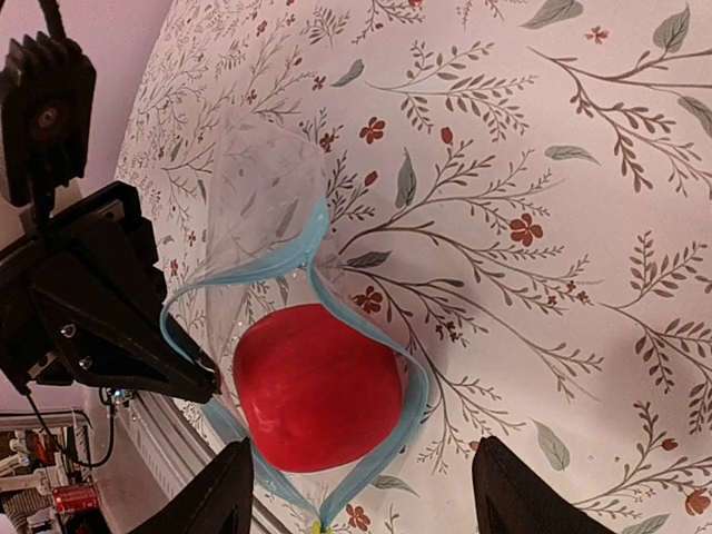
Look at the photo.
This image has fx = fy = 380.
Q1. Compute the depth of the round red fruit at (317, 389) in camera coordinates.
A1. 13.2 centimetres.

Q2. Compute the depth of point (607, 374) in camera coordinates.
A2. 12.4 centimetres.

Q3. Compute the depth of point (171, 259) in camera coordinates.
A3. 35.8 centimetres.

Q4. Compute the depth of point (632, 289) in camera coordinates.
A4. 12.1 centimetres.

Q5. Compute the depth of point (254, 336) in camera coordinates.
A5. 14.4 centimetres.

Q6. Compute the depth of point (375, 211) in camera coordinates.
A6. 20.2 centimetres.

